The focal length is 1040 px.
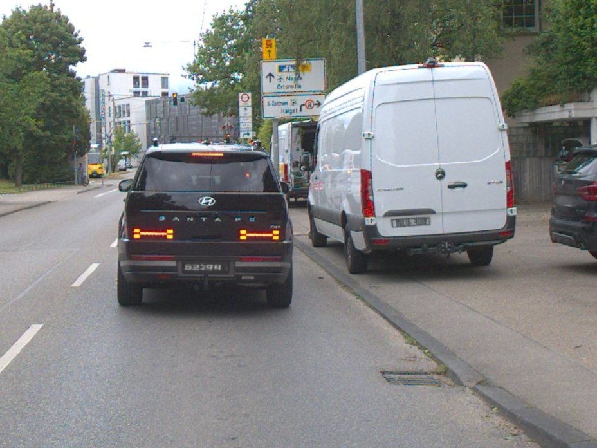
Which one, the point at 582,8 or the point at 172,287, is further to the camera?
the point at 582,8

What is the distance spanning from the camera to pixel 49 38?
66514 mm

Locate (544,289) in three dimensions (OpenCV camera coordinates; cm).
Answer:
(277, 70, 1203)

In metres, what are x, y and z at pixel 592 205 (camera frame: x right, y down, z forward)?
(3.62, -0.22, 13.16)

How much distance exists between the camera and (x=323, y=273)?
14901mm

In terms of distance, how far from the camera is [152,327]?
989cm

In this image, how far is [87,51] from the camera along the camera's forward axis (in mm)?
67615

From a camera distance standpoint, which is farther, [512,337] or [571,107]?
[571,107]

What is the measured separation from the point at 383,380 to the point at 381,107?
5837mm

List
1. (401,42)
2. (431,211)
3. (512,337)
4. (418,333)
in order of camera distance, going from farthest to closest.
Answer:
(401,42)
(431,211)
(418,333)
(512,337)

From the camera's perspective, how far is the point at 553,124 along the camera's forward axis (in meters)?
30.7

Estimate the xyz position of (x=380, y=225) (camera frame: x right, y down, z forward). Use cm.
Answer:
(102, 2, 1309)

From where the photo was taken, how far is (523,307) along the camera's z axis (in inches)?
420

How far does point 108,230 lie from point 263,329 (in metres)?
13.9

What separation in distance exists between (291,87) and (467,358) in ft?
79.1

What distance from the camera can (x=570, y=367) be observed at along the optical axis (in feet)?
25.7

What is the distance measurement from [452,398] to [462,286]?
537 cm

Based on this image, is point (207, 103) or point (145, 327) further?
point (207, 103)

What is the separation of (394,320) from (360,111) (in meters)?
3.85

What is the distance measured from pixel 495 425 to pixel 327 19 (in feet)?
79.3

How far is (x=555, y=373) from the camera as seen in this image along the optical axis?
7.63 metres

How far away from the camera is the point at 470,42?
1177 inches

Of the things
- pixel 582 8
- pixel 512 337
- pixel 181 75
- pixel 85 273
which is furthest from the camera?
pixel 181 75
